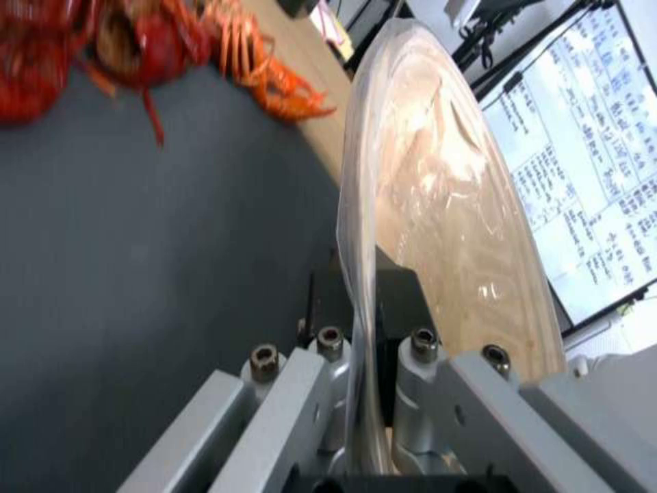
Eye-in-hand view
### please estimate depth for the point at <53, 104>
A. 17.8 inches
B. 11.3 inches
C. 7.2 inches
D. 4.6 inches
D

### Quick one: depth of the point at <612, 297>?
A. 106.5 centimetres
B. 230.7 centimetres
B

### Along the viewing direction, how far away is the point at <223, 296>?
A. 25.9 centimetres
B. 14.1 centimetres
B

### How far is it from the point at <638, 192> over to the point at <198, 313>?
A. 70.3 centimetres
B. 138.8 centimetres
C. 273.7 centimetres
C

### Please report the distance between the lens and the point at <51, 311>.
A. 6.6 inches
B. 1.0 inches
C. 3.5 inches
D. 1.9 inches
C

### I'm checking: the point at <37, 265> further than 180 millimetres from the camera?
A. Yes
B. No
B

